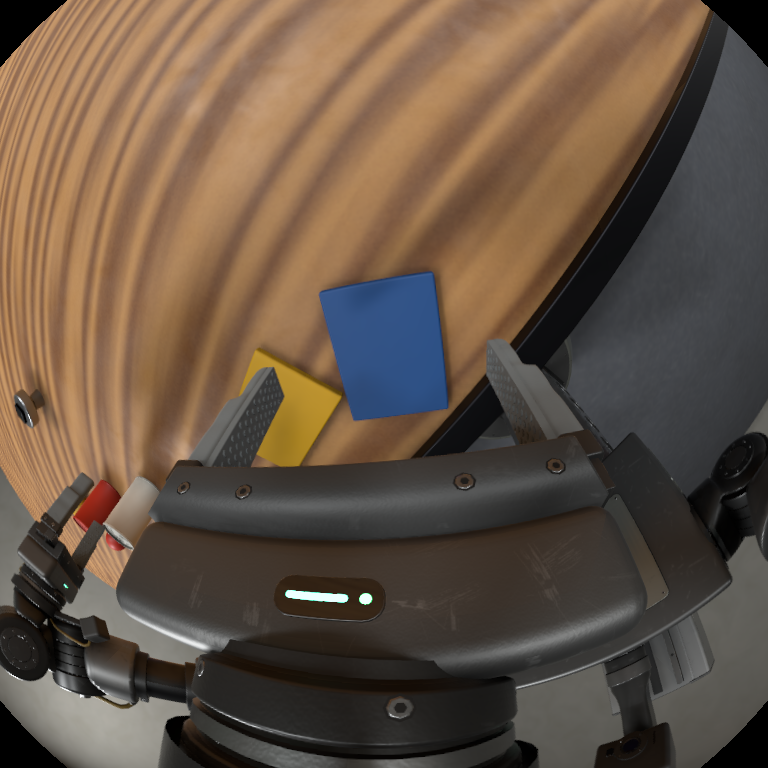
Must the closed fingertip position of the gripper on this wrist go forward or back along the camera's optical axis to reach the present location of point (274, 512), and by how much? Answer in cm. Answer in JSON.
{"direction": "back", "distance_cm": 9.5}

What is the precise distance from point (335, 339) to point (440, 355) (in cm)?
7.7

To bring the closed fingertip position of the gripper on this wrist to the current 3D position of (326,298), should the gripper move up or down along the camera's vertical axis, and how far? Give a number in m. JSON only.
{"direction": "up", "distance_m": 0.051}

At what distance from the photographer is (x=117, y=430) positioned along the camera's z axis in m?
0.289

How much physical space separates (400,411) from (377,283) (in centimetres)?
10.3

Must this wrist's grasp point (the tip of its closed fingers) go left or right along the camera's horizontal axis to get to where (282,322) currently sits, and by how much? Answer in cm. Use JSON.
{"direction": "left", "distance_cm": 7.4}

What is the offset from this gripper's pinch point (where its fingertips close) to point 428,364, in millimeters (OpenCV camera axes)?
(35, -7, 67)

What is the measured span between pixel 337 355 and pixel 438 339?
74 millimetres

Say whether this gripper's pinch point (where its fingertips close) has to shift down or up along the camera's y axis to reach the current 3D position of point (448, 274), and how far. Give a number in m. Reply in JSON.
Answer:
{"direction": "up", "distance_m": 0.068}

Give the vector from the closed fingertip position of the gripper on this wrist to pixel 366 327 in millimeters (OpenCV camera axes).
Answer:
(-10, -32, 55)

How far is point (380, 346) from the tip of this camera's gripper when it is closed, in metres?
0.065

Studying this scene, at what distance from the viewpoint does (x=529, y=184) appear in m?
0.157

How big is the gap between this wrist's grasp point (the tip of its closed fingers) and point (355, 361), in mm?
71

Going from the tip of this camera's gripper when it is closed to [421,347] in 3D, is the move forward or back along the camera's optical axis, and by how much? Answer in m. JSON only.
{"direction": "forward", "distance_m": 0.061}

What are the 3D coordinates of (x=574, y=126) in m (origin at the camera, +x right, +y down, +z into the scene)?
(0.138, -0.186, 0.128)

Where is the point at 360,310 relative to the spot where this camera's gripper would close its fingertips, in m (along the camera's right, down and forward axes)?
(-0.014, -0.043, 0.049)

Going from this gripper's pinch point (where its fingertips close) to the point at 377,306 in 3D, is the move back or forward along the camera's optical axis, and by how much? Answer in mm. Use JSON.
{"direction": "forward", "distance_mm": 47}

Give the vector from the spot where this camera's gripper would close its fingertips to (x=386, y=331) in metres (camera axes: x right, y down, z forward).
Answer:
(0.004, -0.029, 0.056)

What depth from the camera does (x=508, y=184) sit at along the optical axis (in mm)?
159

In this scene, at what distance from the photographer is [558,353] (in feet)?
2.770
